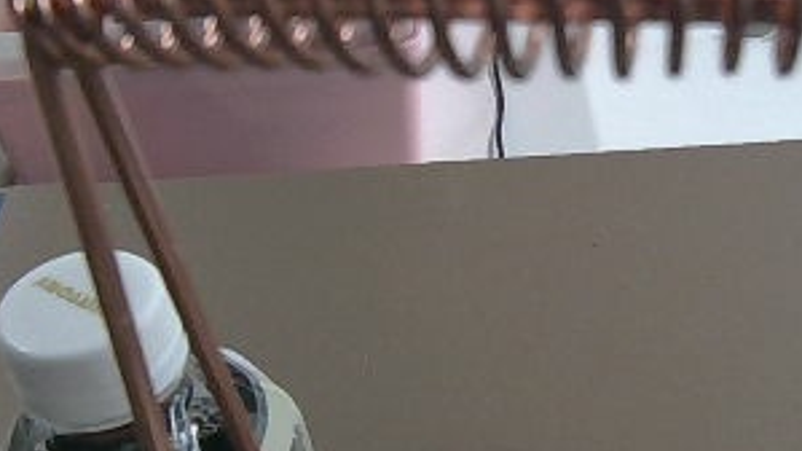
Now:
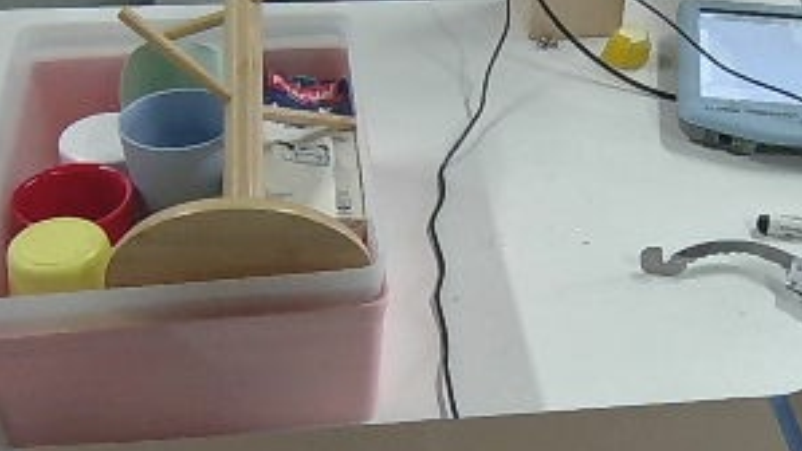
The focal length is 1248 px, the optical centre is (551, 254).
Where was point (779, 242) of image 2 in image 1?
out of view
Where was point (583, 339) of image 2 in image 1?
[654, 102]
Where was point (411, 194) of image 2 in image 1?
out of view
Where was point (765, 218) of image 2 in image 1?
out of view
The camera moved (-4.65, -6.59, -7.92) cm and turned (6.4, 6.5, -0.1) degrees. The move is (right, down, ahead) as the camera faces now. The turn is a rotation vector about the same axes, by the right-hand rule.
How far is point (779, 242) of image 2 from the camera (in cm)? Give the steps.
Match in image 1: out of view, so can't triangulate
Estimated depth ≈ 95.5 cm
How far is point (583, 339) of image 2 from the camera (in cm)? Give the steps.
Match in image 1: (654, 102)
Lens distortion: small
Without the rotation = (654, 102) rotated by (-6.4, -6.5, 0.1) degrees = (512, 243)
Disparity in y = 243 - 339 = -96 px
Pixels from centre = 243 - 254 = -11 px
Depth = (focal length * move down - pixels from centre * move ahead) / disparity = (1248 * (-6.59) - (-11) * (-7.92)) / (-96) = (-8224.32 - 87.12) / (-96) = -8311.44 / (-96) = 86.6 cm
